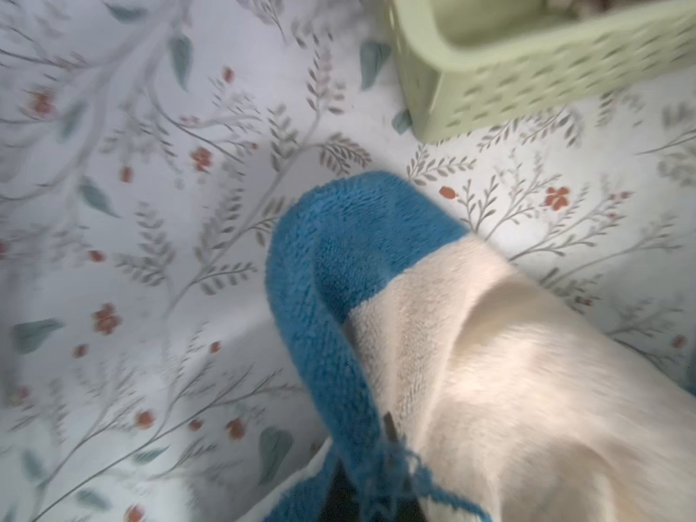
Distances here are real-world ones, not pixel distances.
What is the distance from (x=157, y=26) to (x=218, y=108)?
0.06 metres

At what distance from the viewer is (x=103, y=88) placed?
0.20 meters

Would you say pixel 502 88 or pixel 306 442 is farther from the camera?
pixel 306 442

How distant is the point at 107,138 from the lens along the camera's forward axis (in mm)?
194

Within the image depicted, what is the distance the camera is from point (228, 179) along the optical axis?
0.18 m

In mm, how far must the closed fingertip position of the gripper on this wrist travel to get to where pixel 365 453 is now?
19

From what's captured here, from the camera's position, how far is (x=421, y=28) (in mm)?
95

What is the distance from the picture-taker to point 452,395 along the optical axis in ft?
0.47

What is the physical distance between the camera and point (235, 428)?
0.18 meters

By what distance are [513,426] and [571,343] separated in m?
0.05

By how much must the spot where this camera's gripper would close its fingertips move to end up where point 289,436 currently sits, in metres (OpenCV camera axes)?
(-0.040, 0.046, 0.082)

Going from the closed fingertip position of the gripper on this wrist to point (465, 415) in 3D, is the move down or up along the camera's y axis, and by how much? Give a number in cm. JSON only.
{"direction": "down", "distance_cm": 2.1}

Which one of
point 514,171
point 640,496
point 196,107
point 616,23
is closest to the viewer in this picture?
point 616,23

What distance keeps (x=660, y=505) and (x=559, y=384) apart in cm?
5.6

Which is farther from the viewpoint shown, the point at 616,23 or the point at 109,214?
the point at 109,214

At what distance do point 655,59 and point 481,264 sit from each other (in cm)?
12.6

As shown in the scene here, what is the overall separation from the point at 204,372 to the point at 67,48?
0.684ft

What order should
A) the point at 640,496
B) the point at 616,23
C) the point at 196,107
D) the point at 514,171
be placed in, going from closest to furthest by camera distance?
the point at 616,23, the point at 640,496, the point at 514,171, the point at 196,107

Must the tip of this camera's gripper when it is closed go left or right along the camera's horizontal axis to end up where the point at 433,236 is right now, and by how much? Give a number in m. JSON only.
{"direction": "right", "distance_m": 0.039}

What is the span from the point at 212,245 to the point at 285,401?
0.10 meters

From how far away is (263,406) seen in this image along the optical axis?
7.02 inches

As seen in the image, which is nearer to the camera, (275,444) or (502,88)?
(502,88)

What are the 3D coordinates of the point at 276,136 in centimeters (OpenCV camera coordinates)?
(-4.3, -7.1, 18.3)

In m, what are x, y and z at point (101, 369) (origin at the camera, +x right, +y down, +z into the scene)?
(-0.149, 0.061, 0.190)

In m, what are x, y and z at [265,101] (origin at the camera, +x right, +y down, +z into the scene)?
(-0.050, -0.092, 0.184)

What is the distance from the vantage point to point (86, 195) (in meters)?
0.19

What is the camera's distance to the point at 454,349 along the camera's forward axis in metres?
0.14
